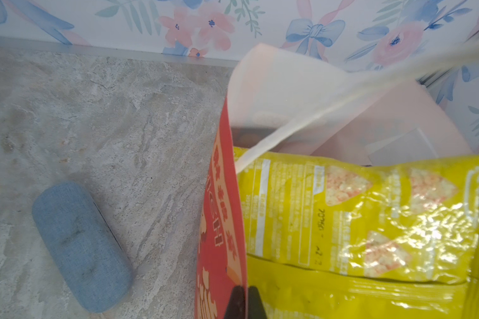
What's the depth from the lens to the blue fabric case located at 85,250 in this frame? 25 cm
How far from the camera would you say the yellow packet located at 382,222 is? 10 cm
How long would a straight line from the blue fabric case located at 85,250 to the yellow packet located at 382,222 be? 30 cm
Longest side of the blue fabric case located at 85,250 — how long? 16 cm
